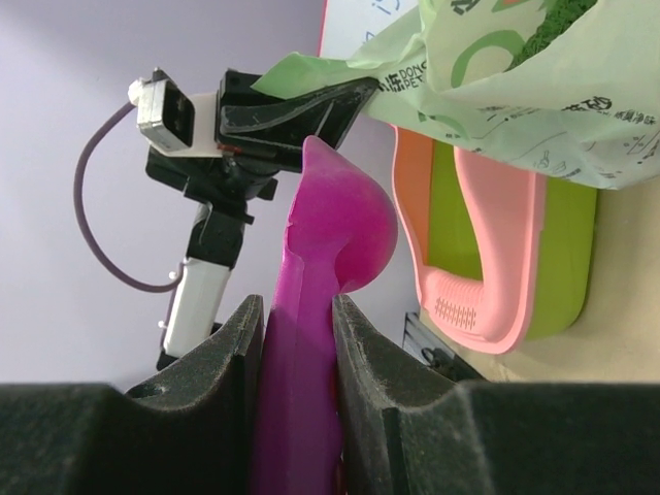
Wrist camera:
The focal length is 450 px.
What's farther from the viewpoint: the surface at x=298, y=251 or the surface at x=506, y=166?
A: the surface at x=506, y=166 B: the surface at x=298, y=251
A: the surface at x=506, y=166
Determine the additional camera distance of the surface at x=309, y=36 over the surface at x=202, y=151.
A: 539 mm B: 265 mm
A: 539 mm
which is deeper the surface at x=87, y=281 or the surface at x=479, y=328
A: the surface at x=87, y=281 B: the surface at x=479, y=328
A: the surface at x=87, y=281
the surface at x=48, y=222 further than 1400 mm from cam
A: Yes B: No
B: No
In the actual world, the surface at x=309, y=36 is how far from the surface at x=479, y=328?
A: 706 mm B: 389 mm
A: 706 mm
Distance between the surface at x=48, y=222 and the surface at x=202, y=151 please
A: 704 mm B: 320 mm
A: 704 mm
